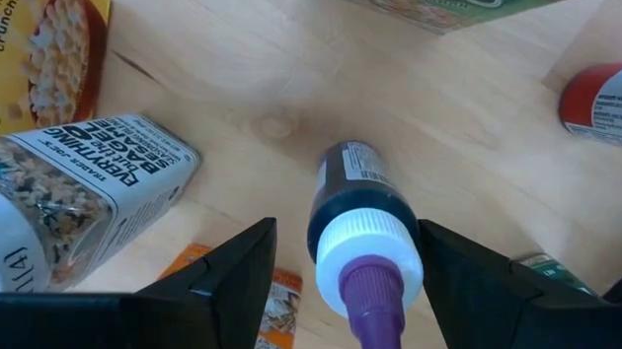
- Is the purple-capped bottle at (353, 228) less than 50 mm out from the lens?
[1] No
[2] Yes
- [1] No
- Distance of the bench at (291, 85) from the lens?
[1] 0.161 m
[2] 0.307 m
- [1] 0.161 m
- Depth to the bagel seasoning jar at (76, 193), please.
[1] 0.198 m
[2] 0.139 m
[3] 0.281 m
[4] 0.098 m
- [4] 0.098 m
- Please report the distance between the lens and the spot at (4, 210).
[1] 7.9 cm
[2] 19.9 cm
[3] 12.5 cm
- [1] 7.9 cm
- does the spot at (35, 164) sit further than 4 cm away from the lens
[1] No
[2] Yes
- [2] Yes
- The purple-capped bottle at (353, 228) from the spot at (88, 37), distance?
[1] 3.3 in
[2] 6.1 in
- [2] 6.1 in
